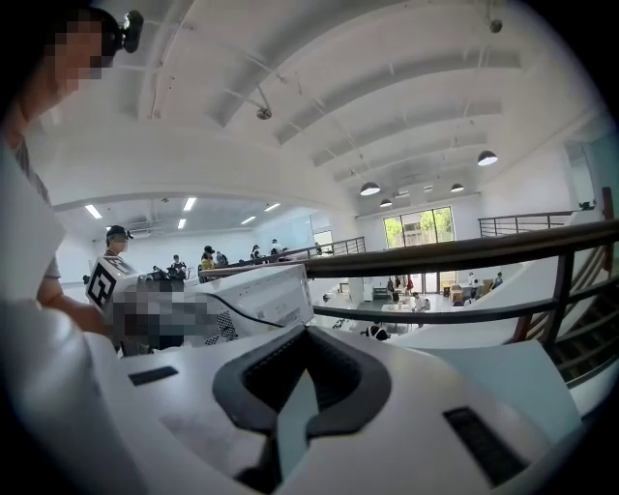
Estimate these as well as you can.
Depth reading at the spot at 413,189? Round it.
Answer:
4.9 m
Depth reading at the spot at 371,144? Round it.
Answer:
3.4 m
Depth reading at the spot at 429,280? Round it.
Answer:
5.8 m
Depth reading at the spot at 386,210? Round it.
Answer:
6.1 m
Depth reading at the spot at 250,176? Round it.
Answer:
2.5 m
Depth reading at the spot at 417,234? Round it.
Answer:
5.9 m
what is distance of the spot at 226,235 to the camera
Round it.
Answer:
6.0 m
